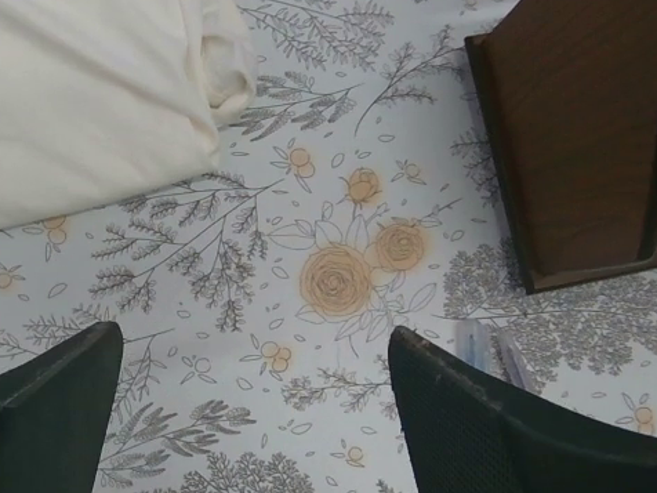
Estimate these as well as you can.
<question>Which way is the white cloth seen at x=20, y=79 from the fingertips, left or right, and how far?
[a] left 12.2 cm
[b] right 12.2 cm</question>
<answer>[a]</answer>
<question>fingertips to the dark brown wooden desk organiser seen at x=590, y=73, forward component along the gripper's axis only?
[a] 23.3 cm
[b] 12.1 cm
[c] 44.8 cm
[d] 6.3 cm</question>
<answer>[b]</answer>
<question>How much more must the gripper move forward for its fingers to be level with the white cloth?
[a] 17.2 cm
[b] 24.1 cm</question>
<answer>[a]</answer>
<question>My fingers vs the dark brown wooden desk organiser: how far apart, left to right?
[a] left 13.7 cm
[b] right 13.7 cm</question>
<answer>[b]</answer>
